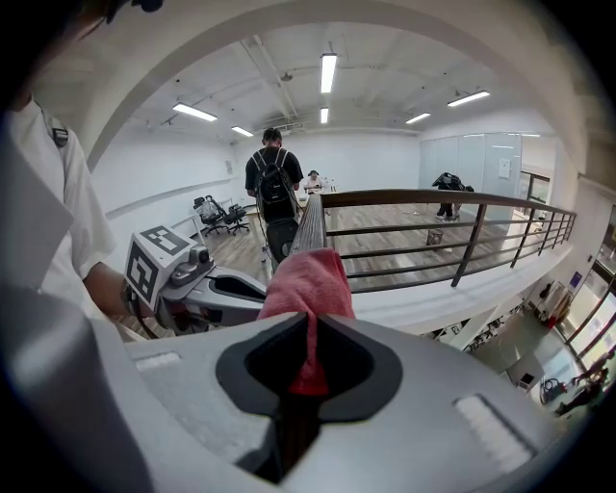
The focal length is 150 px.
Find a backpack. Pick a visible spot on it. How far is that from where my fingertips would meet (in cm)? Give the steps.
Where the fingertips would meet: at (302, 312), depth ≈ 10.7 cm
Backpack: at (274, 191), depth ≈ 111.0 cm
Forward = object depth - fingertip depth = 111.0 - 10.7 = 100.3 cm
Right of the fingertips ≈ -28.8 cm
Down from the fingertips ≈ -47.2 cm
Straight-line distance = sqrt(forward^2 + right^2 + down^2) = sqrt(100.3^2 + (-28.8)^2 + (-47.2)^2) = 114.5 cm
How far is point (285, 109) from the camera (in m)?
3.440
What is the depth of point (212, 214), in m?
3.542
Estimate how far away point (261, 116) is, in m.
3.691
